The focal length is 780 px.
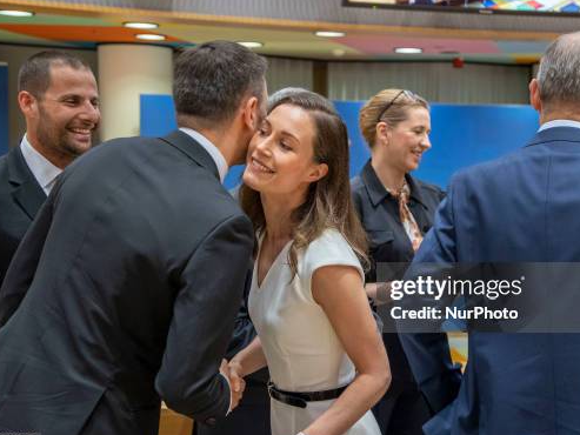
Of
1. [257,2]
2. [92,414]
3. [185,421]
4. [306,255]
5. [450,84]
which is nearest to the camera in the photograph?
[92,414]

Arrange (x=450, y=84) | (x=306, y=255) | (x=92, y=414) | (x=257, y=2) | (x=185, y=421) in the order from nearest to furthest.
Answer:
(x=92, y=414), (x=306, y=255), (x=185, y=421), (x=257, y=2), (x=450, y=84)

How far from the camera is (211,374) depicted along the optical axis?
145 centimetres

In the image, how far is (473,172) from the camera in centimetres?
175

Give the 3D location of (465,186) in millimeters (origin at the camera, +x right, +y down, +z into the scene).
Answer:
(392, -70, 1737)

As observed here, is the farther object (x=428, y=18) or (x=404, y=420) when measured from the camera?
(x=428, y=18)

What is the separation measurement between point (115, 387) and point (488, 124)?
5602mm

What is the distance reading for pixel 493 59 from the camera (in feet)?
29.5

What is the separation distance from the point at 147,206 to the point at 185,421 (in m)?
1.44

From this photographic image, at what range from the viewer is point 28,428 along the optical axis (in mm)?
1433

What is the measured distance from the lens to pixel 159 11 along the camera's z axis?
4739 millimetres

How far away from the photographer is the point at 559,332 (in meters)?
1.66

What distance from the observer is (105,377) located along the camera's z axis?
4.75 feet

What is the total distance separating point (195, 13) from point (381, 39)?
232 cm

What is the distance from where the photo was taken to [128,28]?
249 inches

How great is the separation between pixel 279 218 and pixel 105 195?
1.91 ft

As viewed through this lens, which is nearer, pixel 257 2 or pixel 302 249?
pixel 302 249

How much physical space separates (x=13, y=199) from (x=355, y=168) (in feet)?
14.1

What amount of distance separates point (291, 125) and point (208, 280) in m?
0.61

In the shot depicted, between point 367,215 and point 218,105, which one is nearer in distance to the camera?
point 218,105

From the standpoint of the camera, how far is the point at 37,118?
2431 millimetres

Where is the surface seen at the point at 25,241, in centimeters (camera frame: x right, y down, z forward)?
(-54, 5, 161)

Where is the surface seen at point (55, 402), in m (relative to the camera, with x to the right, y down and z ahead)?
(-0.42, 0.34, 1.43)
